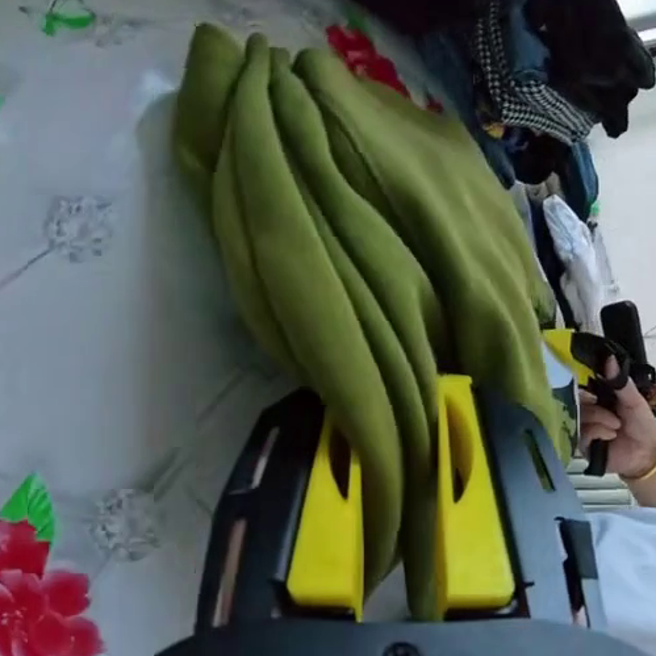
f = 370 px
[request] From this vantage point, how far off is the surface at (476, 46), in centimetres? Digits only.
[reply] 45.4
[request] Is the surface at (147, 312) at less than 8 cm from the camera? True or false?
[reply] false
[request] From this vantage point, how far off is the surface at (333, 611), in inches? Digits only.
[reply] 2.2
